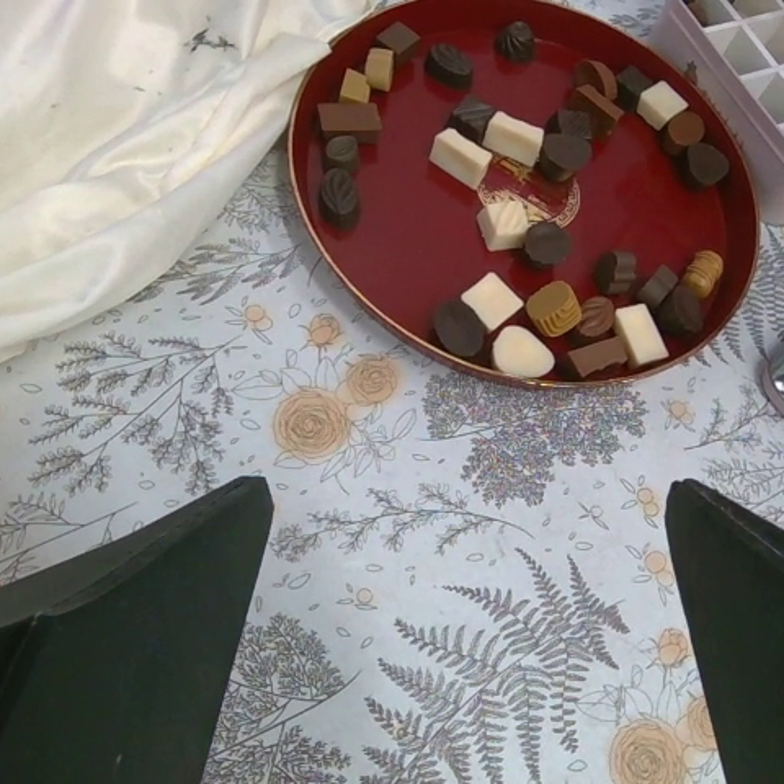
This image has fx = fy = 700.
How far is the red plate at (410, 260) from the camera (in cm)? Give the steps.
Actual size ≈ 29.6 cm
Opposite edges: (298, 192), (753, 192)
Apparent size = 753 − 298 = 455 px
Depth = focal length × actual size ÷ apparent size = 700 × 29.6 ÷ 455 = 45.5 cm
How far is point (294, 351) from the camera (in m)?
0.381
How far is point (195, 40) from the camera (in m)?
0.399
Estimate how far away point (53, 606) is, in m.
0.078
